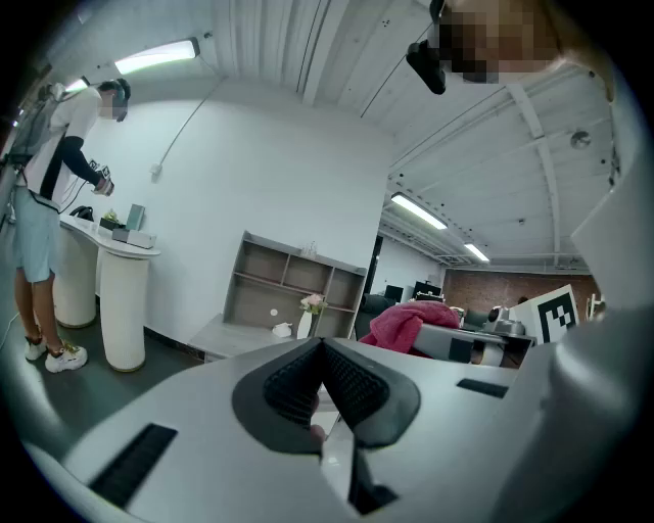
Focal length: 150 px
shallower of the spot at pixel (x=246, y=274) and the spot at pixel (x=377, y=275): the spot at pixel (x=246, y=274)
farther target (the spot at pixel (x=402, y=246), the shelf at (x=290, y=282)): the spot at pixel (x=402, y=246)
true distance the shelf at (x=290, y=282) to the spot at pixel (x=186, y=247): 32.0 inches
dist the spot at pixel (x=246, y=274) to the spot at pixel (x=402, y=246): 193.7 inches
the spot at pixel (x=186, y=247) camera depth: 34.5 inches
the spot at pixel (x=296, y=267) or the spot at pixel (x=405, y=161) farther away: the spot at pixel (x=405, y=161)
